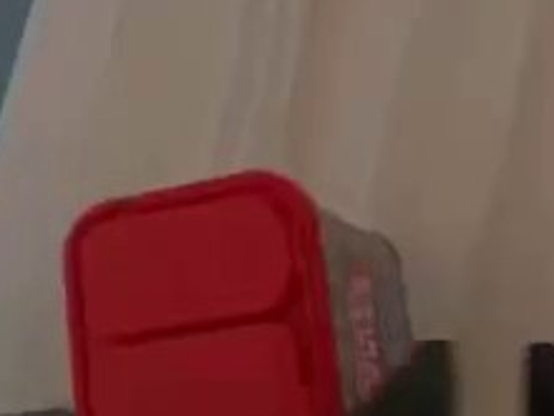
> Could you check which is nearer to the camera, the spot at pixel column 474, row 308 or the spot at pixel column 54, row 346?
spot at pixel column 474, row 308
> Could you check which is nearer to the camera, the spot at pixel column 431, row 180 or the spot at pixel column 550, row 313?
spot at pixel column 431, row 180
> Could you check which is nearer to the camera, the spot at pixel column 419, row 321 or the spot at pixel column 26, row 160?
spot at pixel column 419, row 321
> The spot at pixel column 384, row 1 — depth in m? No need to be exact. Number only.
0.23
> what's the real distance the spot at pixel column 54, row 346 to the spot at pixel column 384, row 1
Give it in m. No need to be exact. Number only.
0.13
